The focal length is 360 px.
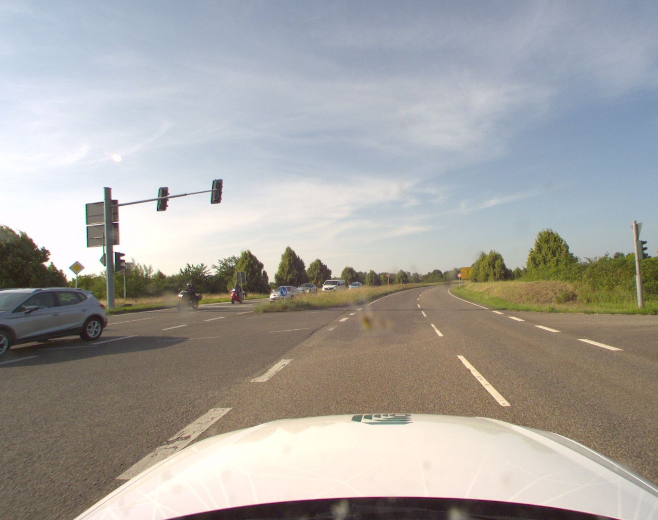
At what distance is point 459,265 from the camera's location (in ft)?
232

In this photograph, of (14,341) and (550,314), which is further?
(550,314)

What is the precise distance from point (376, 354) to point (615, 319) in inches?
437

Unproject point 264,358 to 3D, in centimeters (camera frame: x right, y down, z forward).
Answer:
(-131, 204, 778)

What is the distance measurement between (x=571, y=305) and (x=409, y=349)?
16.1 metres

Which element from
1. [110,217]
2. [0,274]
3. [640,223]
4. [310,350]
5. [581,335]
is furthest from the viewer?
[0,274]

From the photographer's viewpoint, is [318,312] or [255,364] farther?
[318,312]

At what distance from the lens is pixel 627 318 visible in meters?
12.7

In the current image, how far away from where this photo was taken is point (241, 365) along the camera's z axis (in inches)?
281

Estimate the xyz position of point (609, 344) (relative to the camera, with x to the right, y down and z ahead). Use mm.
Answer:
(6709, 1995, 7789)

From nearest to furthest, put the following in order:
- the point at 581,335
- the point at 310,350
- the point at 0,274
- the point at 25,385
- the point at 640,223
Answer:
the point at 25,385, the point at 310,350, the point at 581,335, the point at 640,223, the point at 0,274

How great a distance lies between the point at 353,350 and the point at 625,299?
58.5 ft

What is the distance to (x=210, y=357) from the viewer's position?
26.5 ft

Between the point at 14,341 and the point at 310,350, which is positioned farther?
the point at 14,341

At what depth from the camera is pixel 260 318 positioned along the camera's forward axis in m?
16.8

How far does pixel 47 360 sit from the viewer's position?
861 cm

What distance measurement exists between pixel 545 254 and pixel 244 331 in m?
32.6

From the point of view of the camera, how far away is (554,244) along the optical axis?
111ft

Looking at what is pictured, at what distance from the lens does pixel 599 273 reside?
20.7 m

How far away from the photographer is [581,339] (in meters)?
8.67

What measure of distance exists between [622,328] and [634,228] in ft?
25.1

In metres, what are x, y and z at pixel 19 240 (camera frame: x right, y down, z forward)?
(-26.80, -1.54, 36.02)

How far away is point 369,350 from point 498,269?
4680 cm
